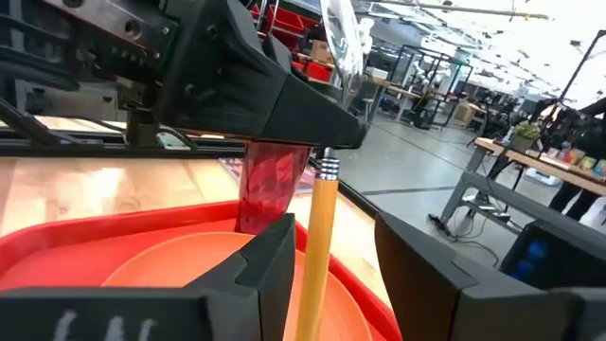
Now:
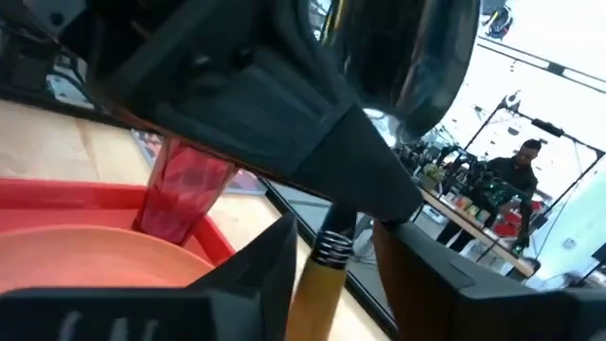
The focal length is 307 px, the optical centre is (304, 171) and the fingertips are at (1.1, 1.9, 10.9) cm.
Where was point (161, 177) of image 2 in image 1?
[247, 190]
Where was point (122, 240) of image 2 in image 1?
[226, 240]
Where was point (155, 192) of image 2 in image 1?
[245, 203]
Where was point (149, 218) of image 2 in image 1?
[244, 222]
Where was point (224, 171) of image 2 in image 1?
[291, 175]
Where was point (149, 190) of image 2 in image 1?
[240, 202]
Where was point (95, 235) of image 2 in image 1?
[207, 239]
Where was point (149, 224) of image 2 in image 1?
[245, 227]
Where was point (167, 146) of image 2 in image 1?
[246, 164]
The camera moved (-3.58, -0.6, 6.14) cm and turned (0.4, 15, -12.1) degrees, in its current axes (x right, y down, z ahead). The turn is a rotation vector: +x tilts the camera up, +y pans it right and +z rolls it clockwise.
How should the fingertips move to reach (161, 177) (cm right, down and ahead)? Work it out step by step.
In image 1: (247, 190)
Lens distortion: small
Without the rotation = (247, 190) rotated by (-0.4, -15, 12.1) degrees = (155, 171)
Parallax in x = 155 - 161 = -6 px, too small to triangulate
Depth: about 29.5 cm
Right of the camera = (x - centre x) * depth / focal length = (161 - 304) * 29.5 / 307 = -13.7 cm
Down from the camera = (y - centre y) * depth / focal length = (177 - 171) * 29.5 / 307 = 0.6 cm
From the fingertips = (right, down, depth) - fingertips = (-13.7, 0.6, 29.5) - (1.1, 1.9, 10.9) = (-14.8, -1.3, 18.6) cm
Would the fingertips close on that exact spot? no
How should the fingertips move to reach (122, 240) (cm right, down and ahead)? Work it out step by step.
In image 1: (226, 240)
Lens distortion: small
Without the rotation = (226, 240) rotated by (-0.4, -15, 12.1) degrees = (117, 221)
Parallax in y = 221 - 240 = -19 px
Pixels from centre = 221 - 171 = 50 px
Depth = (focal length * move down - pixels from centre * move ahead) / parallax = (307 * (-0.6) - 50 * 6.14) / (-19) = (-184.2 - 307) / (-19) = -491.2 / (-19) = 25.9 cm
Right of the camera = (x - centre x) * depth / focal length = (122 - 304) * 25.9 / 307 = -15.4 cm
Down from the camera = (y - centre y) * depth / focal length = (240 - 171) * 25.9 / 307 = 5.8 cm
From the fingertips = (right, down, depth) - fingertips = (-15.4, 5.8, 25.9) - (1.1, 1.9, 10.9) = (-16.5, 3.9, 15.0) cm
Would the fingertips close on that exact spot? no
